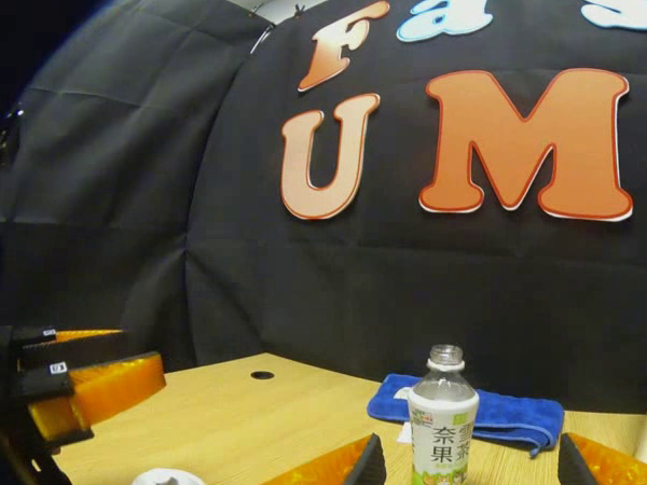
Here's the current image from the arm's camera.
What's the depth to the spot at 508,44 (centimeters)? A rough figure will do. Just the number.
49
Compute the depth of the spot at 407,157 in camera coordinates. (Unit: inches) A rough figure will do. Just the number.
23
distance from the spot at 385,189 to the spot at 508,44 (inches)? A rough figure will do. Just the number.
16
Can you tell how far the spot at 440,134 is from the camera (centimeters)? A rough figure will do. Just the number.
55
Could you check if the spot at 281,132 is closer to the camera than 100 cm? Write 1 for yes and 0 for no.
1
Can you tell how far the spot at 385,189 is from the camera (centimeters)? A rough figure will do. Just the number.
62
